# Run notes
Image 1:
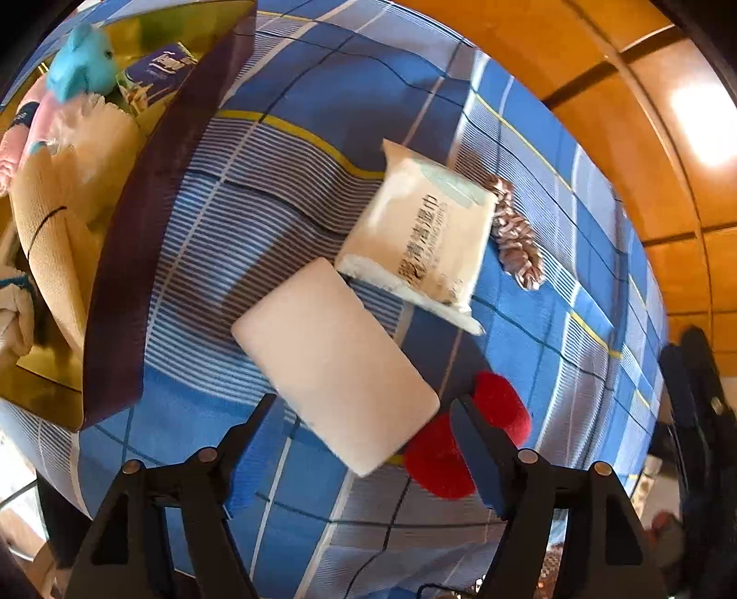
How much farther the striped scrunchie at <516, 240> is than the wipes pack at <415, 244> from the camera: 3.4 cm.
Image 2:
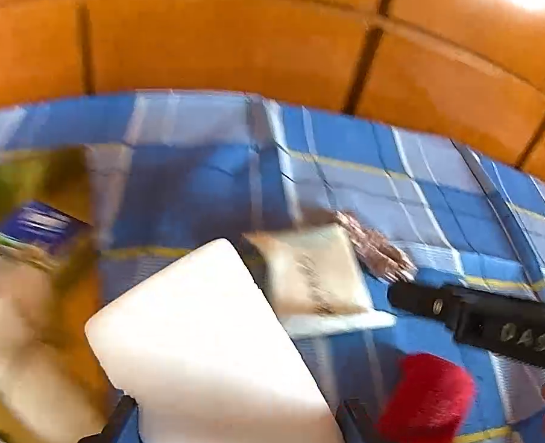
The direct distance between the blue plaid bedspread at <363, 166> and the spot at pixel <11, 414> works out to 42.2 cm.
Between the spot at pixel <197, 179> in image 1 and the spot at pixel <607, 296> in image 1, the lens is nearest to the spot at pixel <197, 179> in image 1.
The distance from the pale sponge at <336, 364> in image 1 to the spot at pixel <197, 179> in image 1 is 12.5 cm.
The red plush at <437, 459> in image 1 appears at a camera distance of 14.1 cm.
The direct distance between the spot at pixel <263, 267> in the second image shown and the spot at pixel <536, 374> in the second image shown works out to 27.2 cm.
